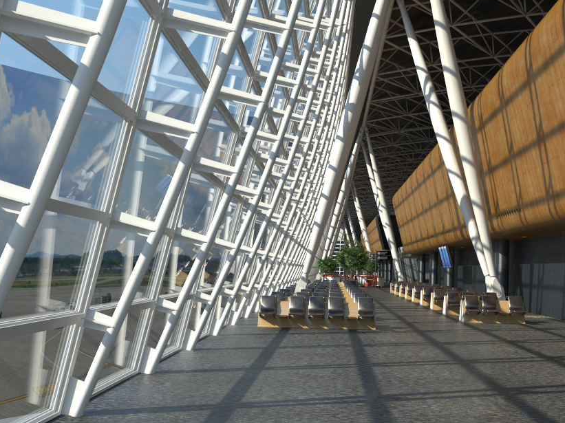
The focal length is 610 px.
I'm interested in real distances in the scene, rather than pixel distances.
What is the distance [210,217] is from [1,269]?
316 inches

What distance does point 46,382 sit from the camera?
6.03 meters

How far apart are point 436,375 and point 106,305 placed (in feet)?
17.3

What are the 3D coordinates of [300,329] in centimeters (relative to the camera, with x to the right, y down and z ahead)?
(48, 318, 1610)

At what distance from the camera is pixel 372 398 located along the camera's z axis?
7591 millimetres

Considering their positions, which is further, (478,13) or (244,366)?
(478,13)

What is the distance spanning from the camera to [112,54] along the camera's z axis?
5849 millimetres

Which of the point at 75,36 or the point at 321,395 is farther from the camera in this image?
the point at 321,395

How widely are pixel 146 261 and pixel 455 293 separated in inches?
717

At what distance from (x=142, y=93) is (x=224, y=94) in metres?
2.84

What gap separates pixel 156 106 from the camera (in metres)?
7.36

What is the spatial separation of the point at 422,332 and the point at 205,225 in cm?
745

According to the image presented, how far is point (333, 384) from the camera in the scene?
844 cm

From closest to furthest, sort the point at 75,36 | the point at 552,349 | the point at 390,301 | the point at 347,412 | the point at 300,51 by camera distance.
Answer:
the point at 75,36 → the point at 347,412 → the point at 552,349 → the point at 300,51 → the point at 390,301

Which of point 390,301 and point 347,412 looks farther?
point 390,301

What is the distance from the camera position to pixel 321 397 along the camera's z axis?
7548mm

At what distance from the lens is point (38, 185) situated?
12.3 feet

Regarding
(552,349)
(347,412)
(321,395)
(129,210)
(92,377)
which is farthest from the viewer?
(552,349)

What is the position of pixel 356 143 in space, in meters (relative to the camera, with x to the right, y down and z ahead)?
(6.62, -6.02, 55.57)

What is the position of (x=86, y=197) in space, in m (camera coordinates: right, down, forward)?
(-1.94, -0.14, 5.98)

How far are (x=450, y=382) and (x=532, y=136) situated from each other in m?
11.2

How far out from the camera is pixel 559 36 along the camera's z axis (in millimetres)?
14964

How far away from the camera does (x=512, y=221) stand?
21.4 meters
